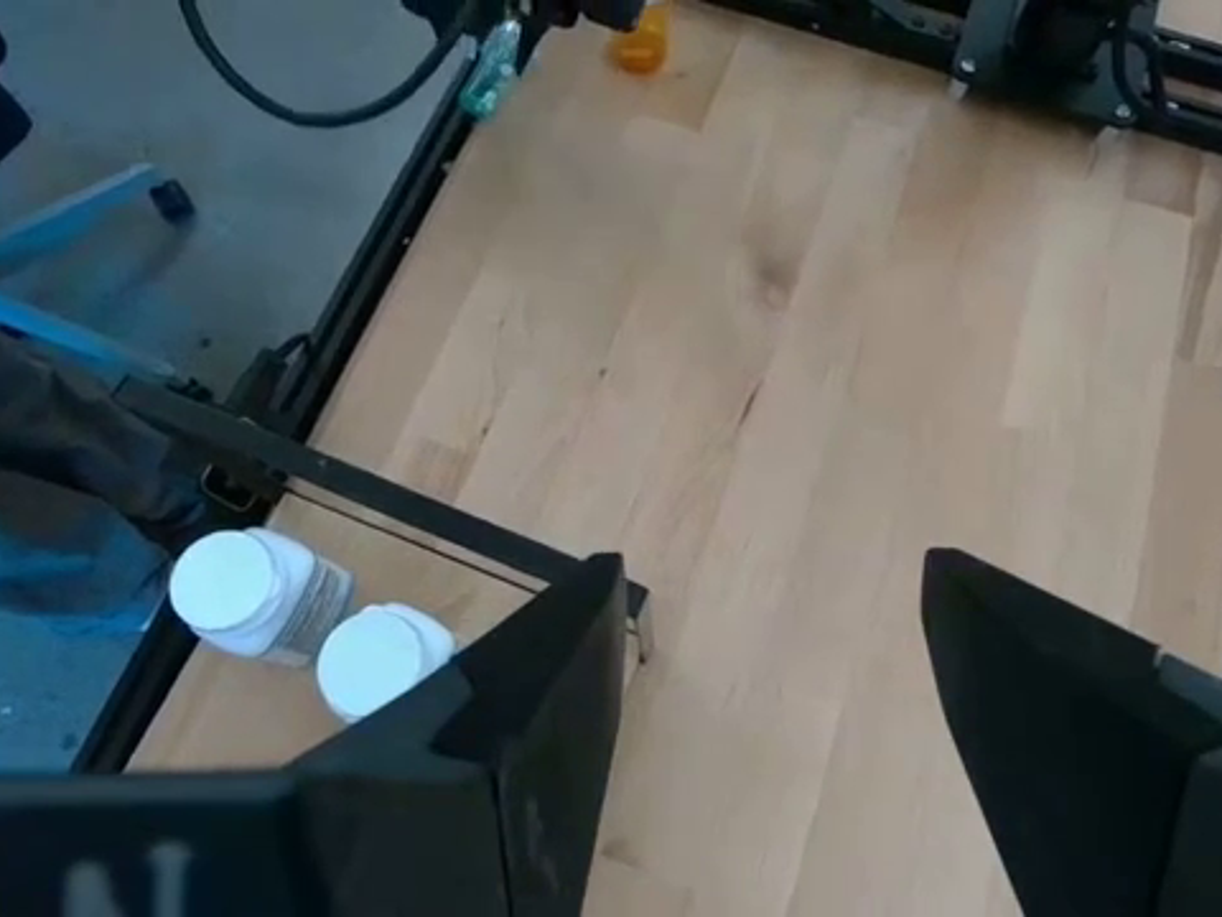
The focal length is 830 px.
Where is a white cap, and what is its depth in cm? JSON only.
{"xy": [222, 582], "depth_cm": 31.9}
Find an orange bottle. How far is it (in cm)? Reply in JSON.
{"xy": [635, 47], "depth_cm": 56.0}
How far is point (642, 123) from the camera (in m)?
0.559
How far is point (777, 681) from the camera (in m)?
0.441
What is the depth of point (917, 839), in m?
0.417
